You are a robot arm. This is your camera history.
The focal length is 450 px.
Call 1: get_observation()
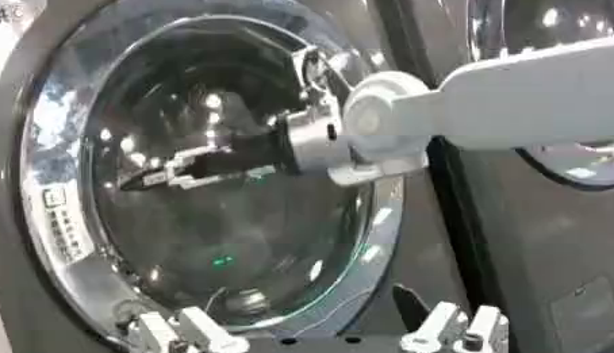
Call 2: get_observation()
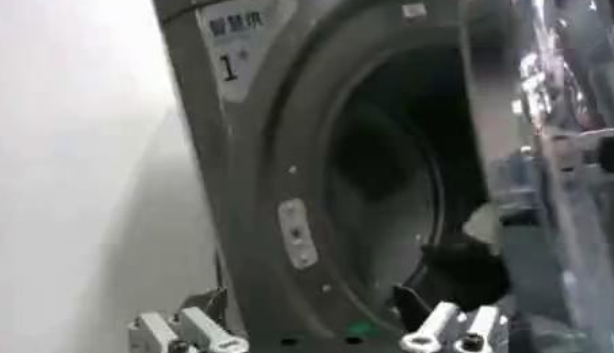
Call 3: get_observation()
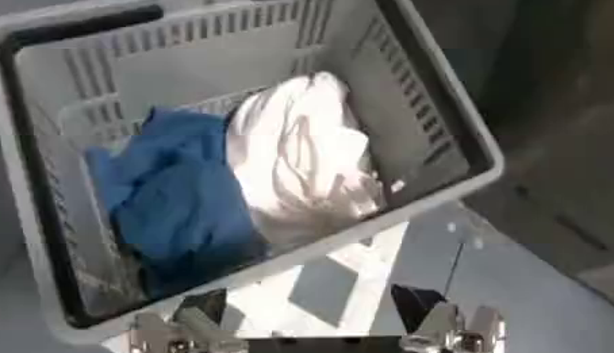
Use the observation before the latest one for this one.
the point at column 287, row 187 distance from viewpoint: 574 millimetres
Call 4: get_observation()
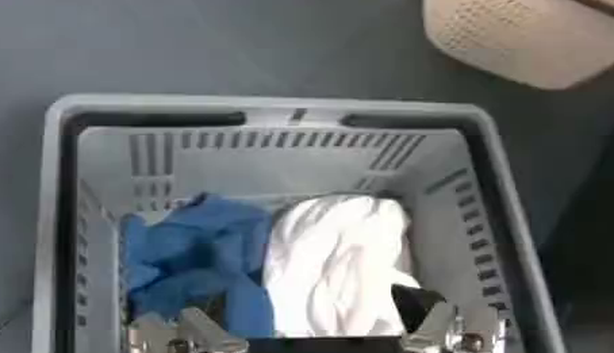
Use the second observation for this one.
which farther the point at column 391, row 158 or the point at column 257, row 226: the point at column 391, row 158
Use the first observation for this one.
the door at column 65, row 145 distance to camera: 560 millimetres
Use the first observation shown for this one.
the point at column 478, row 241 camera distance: 781 millimetres
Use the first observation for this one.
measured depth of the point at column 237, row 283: 654 millimetres
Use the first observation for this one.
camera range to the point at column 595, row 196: 872 millimetres
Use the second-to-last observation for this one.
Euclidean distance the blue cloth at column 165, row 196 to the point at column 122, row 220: 64 millimetres
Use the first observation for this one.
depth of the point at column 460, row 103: 386 millimetres
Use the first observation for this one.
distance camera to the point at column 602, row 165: 886 millimetres
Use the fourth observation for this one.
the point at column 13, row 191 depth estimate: 496 millimetres
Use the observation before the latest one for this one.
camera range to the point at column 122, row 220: 508 millimetres
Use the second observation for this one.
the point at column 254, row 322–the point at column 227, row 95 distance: 291 millimetres
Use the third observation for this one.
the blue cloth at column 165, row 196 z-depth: 493 millimetres
